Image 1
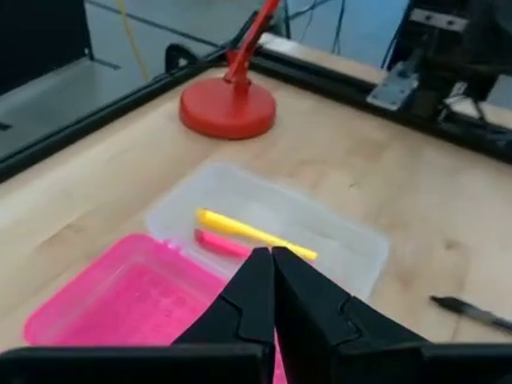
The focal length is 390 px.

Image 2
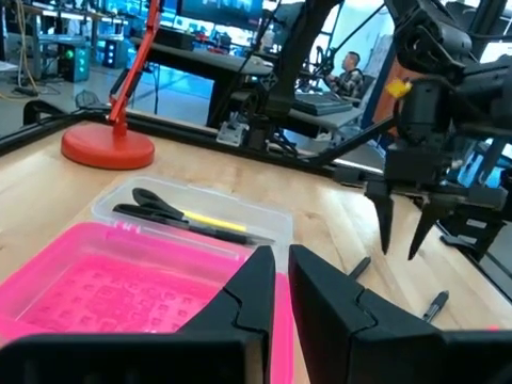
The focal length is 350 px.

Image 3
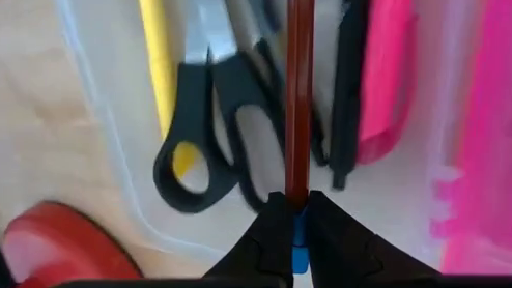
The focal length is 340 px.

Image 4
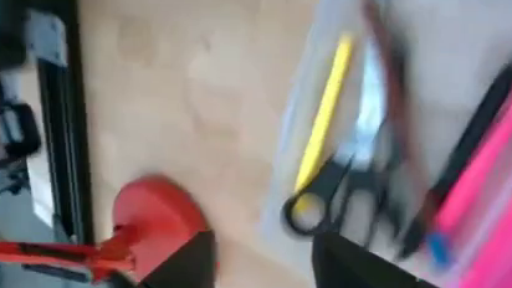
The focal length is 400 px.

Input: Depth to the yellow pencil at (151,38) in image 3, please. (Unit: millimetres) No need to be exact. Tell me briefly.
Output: The camera is 142 mm from the yellow pencil at (151,38) in image 3.
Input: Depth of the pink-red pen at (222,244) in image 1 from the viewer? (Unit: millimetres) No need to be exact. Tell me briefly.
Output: 396 mm.
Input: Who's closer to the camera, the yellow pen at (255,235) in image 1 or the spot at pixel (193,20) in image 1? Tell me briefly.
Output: That would be the yellow pen at (255,235) in image 1.
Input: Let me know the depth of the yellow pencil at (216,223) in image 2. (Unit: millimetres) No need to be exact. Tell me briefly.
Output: About 442 mm from the camera.
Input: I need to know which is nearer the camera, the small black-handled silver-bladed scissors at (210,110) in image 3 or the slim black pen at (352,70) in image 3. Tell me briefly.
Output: Closer: the slim black pen
